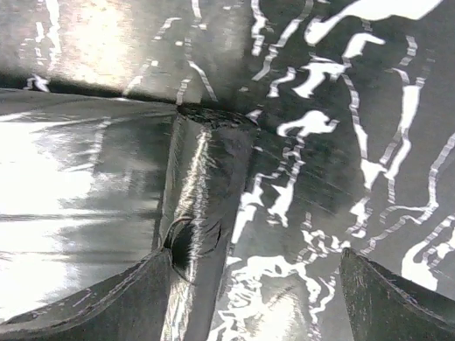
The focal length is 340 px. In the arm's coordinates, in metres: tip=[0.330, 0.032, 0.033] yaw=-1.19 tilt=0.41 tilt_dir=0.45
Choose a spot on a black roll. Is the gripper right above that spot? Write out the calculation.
Black roll: pixel (210, 150)
Going straight down, the gripper lands at: (259, 229)
Gap right in the image: about -0.016 m
Gap up in the image: about 0.049 m
Image right, in the arm's axes = (cos(yaw), sin(yaw)) = (cos(-1.19), sin(-1.19)) = (0.372, -0.928)
Image up, in the arm's axes = (-sin(yaw), cos(yaw)) = (0.928, 0.372)
Move = gap right * image right + gap up * image up = -0.016 * (0.372, -0.928) + 0.049 * (0.928, 0.372) = (0.040, 0.033) m
New position = tip + move = (0.330, 0.032) + (0.040, 0.033) = (0.370, 0.065) m
Length of the move = sqrt(0.040^2 + 0.033^2) = 0.052 m
Lined up (within 0.02 m)? 0.052 >= 0.02, so no
